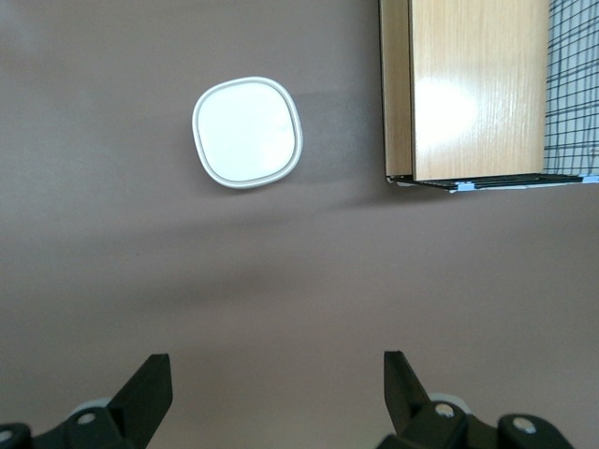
> Please work out how wide the trash can is.
5.2 inches
> I'd like the distance from the camera to the trash can.
17.5 inches
